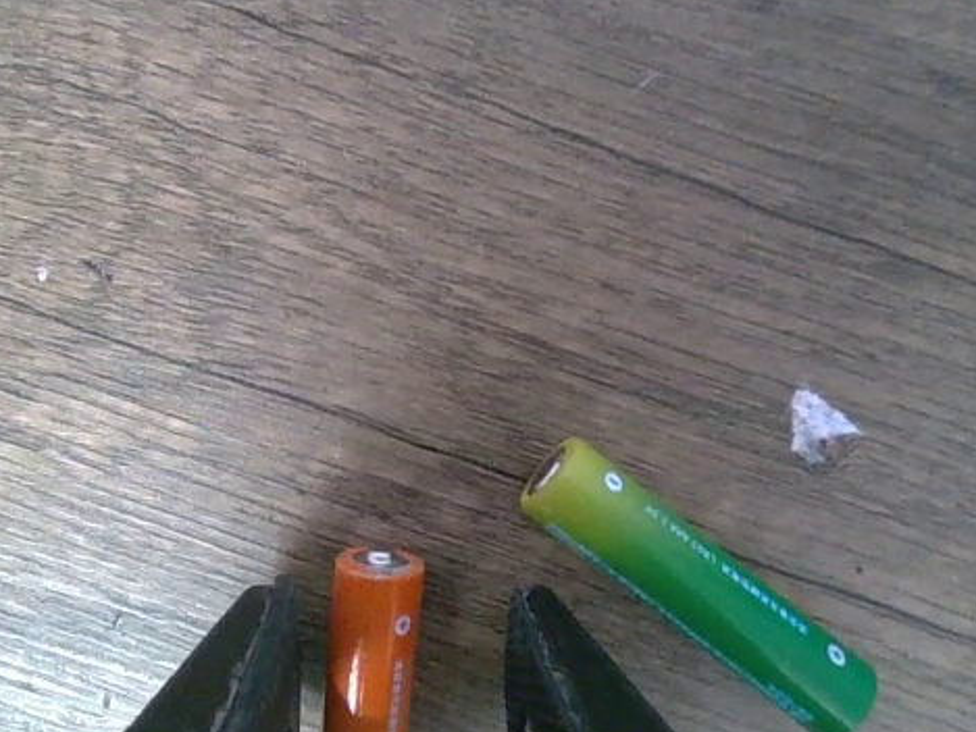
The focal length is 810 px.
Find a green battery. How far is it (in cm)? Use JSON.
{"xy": [706, 589], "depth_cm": 8.7}
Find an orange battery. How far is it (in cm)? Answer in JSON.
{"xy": [371, 687], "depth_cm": 9.0}
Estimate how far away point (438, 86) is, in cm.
9.4
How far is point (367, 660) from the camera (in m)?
0.09
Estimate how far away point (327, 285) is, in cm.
9.6
